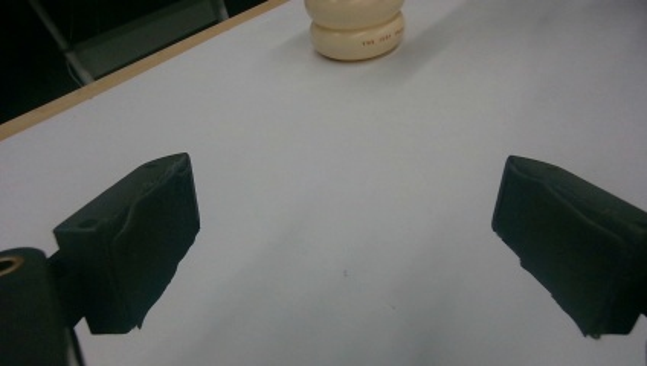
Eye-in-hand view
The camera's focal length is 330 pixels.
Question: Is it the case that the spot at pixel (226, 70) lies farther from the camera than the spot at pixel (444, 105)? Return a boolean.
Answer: true

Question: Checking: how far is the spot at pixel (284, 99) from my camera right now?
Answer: approx. 31.7 cm

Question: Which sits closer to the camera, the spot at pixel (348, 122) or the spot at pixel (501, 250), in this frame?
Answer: the spot at pixel (501, 250)

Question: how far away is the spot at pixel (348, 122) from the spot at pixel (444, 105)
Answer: approx. 8.2 cm

